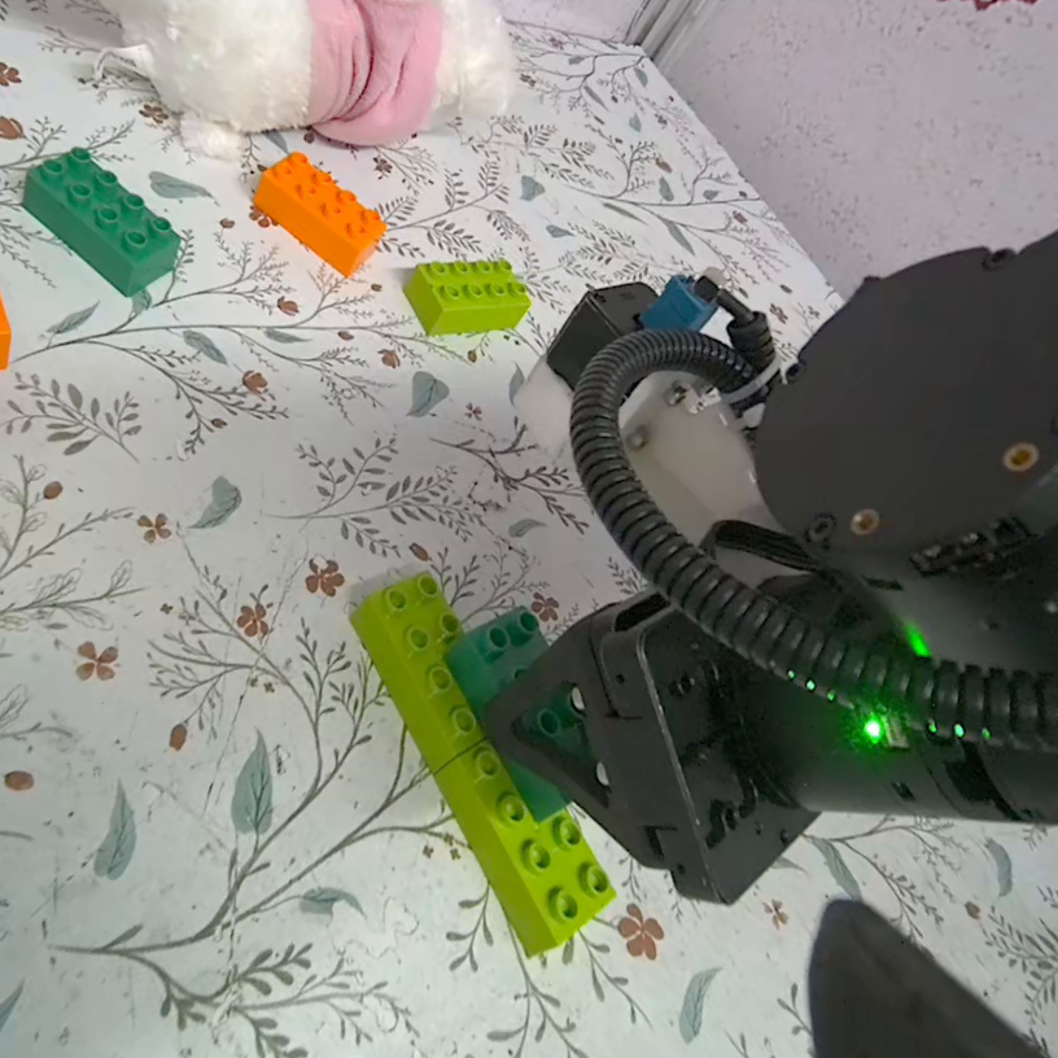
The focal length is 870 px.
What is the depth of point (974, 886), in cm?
40.2
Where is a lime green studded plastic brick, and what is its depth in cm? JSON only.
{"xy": [463, 294], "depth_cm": 46.2}
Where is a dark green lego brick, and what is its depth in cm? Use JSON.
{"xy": [100, 219], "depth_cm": 38.0}
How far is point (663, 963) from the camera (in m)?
0.318
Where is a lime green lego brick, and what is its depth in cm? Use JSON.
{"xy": [541, 868], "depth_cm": 29.3}
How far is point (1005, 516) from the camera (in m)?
0.123
